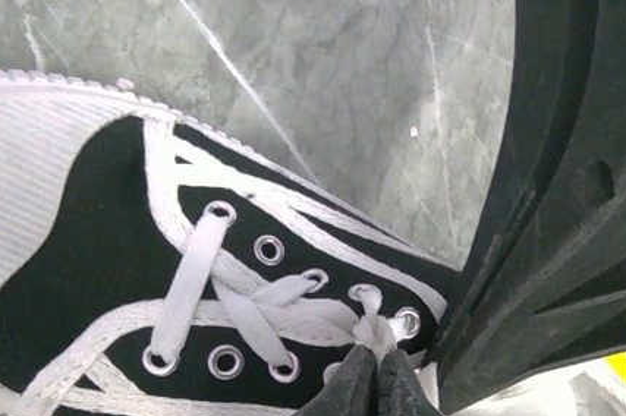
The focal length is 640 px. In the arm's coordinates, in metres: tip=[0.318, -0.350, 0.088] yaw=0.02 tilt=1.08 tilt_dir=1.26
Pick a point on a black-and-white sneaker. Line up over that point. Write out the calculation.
Black-and-white sneaker: pixel (53, 248)
Spot straight below the gripper: (267, 355)
Error right in the picture ~ -0.068 m
Error up in the picture ~ 0.025 m
Picture right, in the arm's axes = (cos(yaw), sin(yaw)) = (cos(0.02), sin(0.02)) = (1.000, 0.020)
Picture up, in the arm's axes = (-sin(yaw), cos(yaw)) = (-0.020, 1.000)
Move = error right * picture right + error up * picture up = -0.068 * (1.000, 0.020) + 0.025 * (-0.020, 1.000) = (-0.069, 0.024) m
Target = tip + move = (0.318, -0.350) + (-0.069, 0.024) = (0.249, -0.326) m
Length of the move = sqrt((-0.069)**2 + 0.024**2) = 0.073 m
Lined up already (within 0.02 m)? 0.073 >= 0.02, so no
